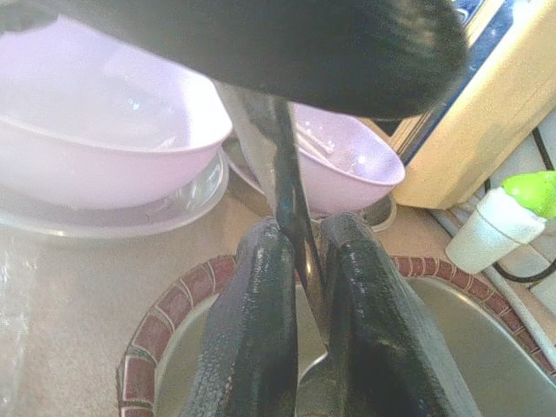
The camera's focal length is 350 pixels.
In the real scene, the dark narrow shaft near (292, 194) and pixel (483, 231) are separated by 304 millimetres, point to point.
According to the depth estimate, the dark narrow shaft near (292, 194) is 78 millimetres from the camera.
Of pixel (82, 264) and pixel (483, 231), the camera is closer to pixel (82, 264).
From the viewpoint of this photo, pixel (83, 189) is 145 millimetres away.
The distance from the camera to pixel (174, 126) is 222 millimetres.
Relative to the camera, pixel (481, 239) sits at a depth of 320 millimetres.
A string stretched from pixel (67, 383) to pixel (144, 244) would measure 77 millimetres.
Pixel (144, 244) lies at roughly 190 millimetres from the camera.
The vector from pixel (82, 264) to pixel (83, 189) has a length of 41 millimetres.
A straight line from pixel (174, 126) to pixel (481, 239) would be 285 millimetres long.
